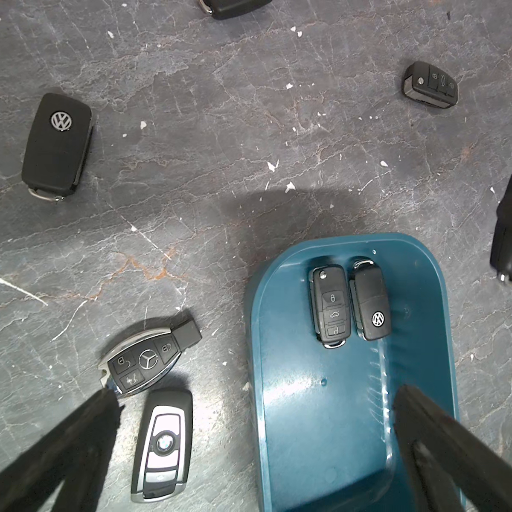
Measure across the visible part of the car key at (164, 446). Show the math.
Physical size ≈ 3.8 cm
Endpoints: (137, 443), (190, 449)
Size in pixels = sqrt((190 - 137)^2 + (449 - 443)^2) = 53 px
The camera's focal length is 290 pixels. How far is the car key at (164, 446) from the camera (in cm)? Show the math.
Distance from the camera = focal length * physical size / size in pixels = 290 * 3.8 / 53 = 20.8 cm
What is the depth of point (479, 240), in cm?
33.6
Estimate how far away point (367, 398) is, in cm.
27.5
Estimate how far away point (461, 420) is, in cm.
31.3
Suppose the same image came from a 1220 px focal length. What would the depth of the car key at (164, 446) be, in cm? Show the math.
Distance from the camera = focal length * physical size / size in pixels = 1220 * 3.8 / 53 = 87.5 cm
